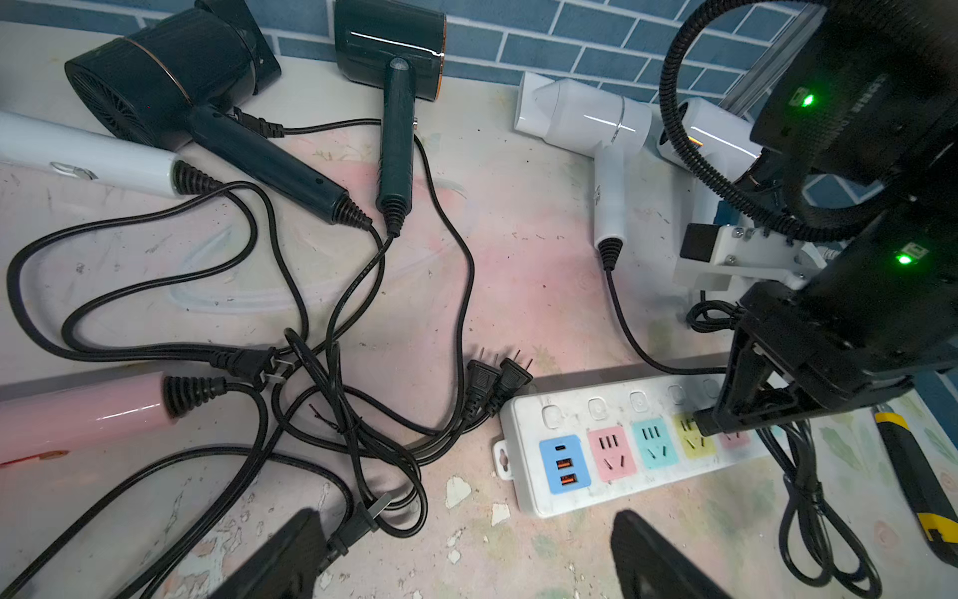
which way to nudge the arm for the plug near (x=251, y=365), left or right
left
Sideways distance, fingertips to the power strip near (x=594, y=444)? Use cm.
right 9.4
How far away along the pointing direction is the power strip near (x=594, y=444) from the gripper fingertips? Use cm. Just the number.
12.3
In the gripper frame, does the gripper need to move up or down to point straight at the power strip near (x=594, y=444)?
down
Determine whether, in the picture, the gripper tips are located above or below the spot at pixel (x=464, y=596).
above
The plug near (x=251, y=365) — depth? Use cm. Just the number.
22.3
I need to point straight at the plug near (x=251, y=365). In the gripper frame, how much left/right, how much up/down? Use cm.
left 14.4; down 3.7
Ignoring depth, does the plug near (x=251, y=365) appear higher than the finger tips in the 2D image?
yes
